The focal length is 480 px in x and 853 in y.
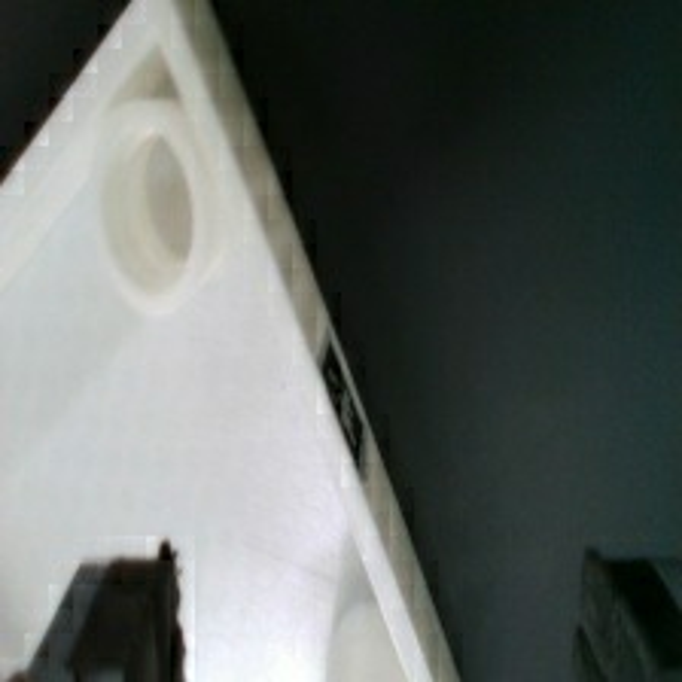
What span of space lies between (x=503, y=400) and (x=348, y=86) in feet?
0.249

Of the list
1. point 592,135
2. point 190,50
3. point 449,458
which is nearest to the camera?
point 190,50

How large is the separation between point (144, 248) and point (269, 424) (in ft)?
0.167

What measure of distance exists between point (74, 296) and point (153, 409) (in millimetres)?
34

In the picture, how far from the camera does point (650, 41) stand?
0.137 meters

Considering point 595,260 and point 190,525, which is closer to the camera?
point 595,260

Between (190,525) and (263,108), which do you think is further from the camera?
(190,525)

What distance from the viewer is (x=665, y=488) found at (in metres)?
0.158

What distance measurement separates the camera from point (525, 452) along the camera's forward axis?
6.32 inches

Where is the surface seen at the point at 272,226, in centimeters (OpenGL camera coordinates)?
(-2.0, 1.7, -13.2)

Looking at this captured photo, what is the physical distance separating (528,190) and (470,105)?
2.3cm

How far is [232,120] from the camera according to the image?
0.131 metres

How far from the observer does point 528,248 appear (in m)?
0.150

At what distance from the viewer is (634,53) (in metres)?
0.138

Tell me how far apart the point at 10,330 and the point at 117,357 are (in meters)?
0.038

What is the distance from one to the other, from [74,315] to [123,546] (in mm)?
51

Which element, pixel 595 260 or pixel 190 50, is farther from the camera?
pixel 595 260

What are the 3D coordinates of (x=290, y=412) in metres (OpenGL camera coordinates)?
(-0.019, -0.015, -0.164)

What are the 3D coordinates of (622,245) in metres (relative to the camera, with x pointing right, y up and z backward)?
(0.084, 0.015, -0.147)

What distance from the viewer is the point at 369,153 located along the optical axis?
14.9 centimetres

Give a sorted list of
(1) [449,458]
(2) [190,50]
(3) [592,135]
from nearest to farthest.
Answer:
1. (2) [190,50]
2. (3) [592,135]
3. (1) [449,458]

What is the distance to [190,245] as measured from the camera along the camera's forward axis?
14.9cm

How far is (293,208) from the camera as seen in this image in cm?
15.4
